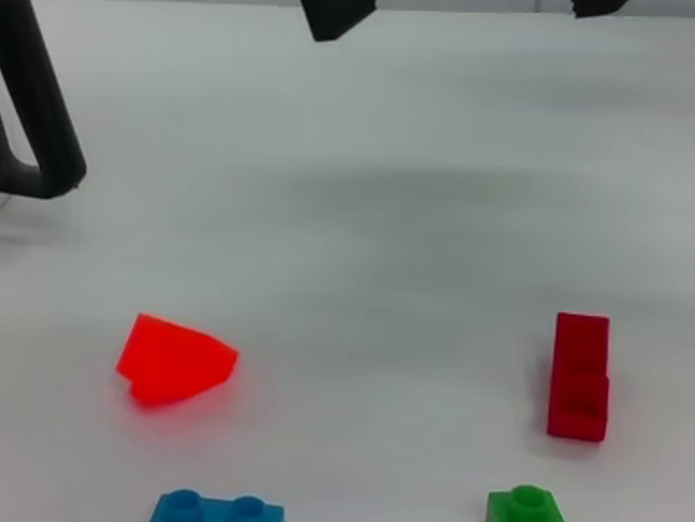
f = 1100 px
Q: I'm trying to figure out how much farther back the spot at pixel [457, 18] is than the spot at pixel [477, 194]. Any idea? Reply in plain English.
A: The spot at pixel [457, 18] is farther by 26.5 centimeters.
Q: Estimate the real-world distance between the spot at pixel [686, 181] and the spot at pixel [298, 109]. Reply in plain English.
A: Straight line: 19.7 centimeters.
Q: Tell me which of the spot at pixel [298, 109] and the spot at pixel [315, 477] is more distant from the lens. Reply in plain English.
A: The farther one is the spot at pixel [298, 109].
Q: Identify whichever of the spot at pixel [686, 181] and the spot at pixel [11, 492] lies farther from the camera. Reply in plain English.
A: Probably the spot at pixel [686, 181].
Q: Depth reading at the spot at pixel [645, 172]? Reply in plain English.
A: The spot at pixel [645, 172] sits about 49.3 centimeters away.
